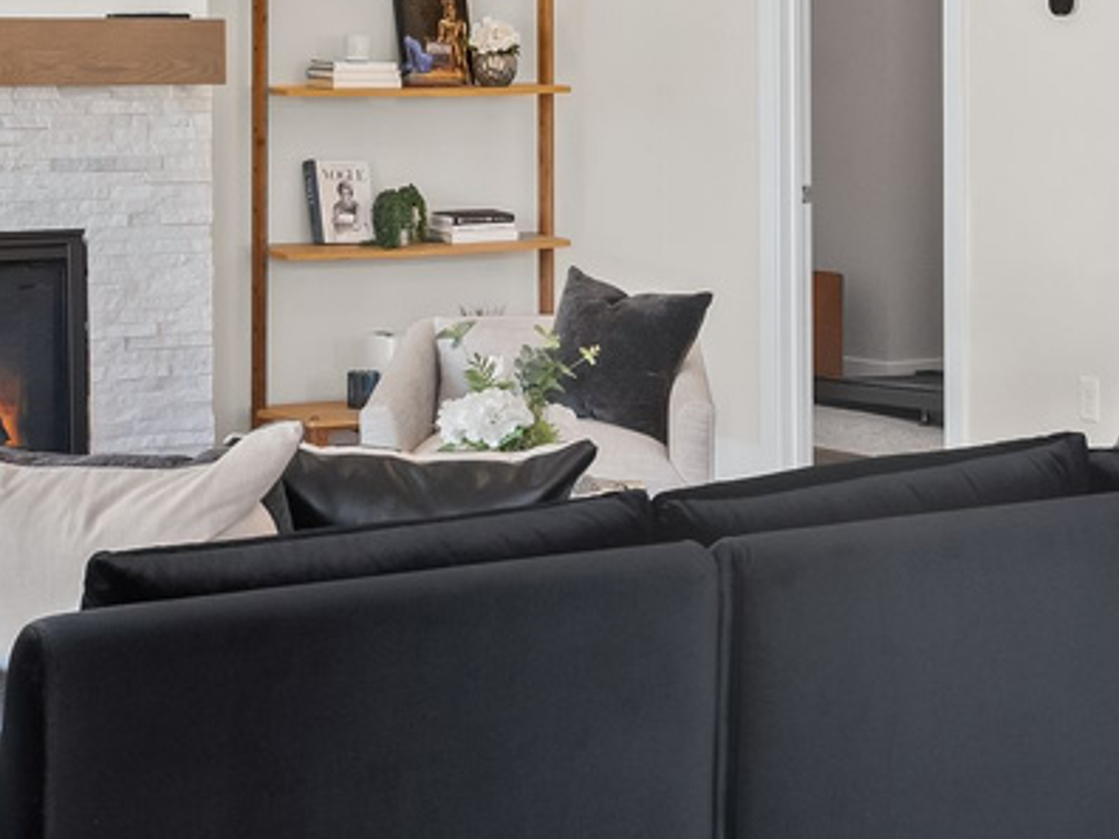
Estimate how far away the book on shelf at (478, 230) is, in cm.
750.6
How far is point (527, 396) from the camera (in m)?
4.348
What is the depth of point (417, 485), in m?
3.129
